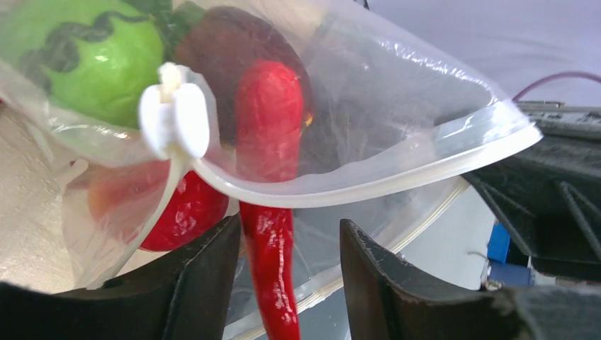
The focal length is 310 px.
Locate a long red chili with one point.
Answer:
(273, 213)

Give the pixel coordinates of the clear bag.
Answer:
(397,106)

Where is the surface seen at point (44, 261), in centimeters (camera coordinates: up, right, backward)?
(-6.7, -19.5, -22.7)

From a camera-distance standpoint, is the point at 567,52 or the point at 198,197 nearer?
the point at 198,197

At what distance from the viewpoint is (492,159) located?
0.083m

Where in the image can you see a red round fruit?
(177, 213)

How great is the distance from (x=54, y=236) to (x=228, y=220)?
188mm

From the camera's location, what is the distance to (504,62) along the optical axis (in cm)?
49.8

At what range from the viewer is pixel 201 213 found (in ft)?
0.576

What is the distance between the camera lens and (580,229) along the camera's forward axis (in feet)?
0.364

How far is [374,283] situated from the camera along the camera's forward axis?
76 millimetres

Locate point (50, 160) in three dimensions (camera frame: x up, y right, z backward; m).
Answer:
(0.008, -0.184, -0.220)

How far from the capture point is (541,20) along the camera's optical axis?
0.431 metres

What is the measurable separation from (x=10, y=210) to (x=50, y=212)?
0.022 meters

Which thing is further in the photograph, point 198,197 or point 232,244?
point 198,197

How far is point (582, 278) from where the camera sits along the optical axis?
11.8 centimetres

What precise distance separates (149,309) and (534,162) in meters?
0.106

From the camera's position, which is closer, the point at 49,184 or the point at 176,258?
the point at 176,258

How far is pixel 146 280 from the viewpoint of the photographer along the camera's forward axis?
0.236ft

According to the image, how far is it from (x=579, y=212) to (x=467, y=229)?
2523 millimetres

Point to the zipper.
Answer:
(369, 180)

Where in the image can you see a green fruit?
(92, 59)
